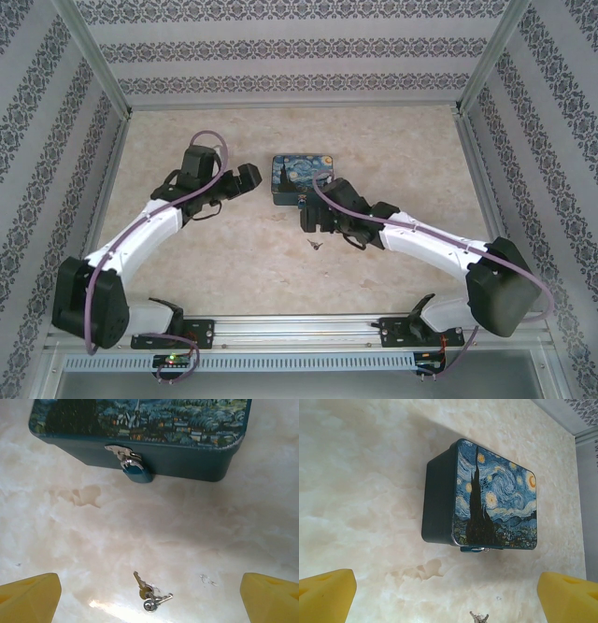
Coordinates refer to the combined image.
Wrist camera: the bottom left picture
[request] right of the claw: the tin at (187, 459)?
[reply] yes
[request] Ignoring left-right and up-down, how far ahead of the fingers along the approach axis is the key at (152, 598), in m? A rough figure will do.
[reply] 0.06 m
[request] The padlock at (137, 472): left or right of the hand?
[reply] left
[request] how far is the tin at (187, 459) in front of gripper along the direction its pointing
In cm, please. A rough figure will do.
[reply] 8 cm
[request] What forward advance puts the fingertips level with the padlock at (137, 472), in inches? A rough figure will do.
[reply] 4 in
